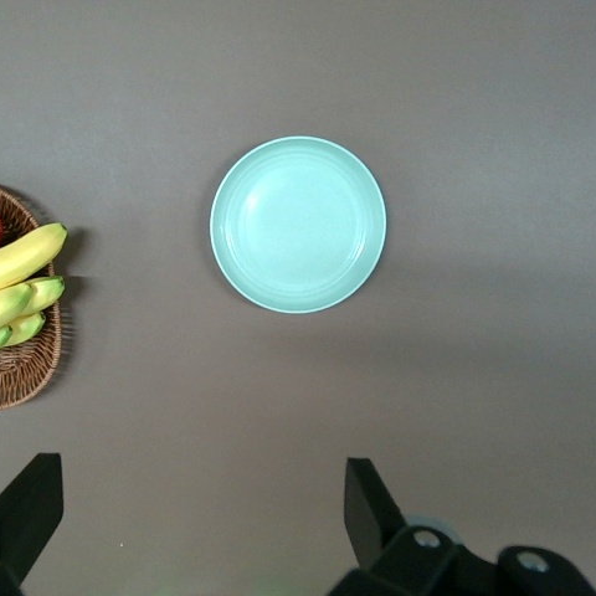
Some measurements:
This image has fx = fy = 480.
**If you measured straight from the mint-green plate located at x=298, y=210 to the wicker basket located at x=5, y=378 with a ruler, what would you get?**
approximately 42 centimeters

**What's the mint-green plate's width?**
approximately 20 centimeters

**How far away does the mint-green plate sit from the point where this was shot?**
approximately 56 centimeters

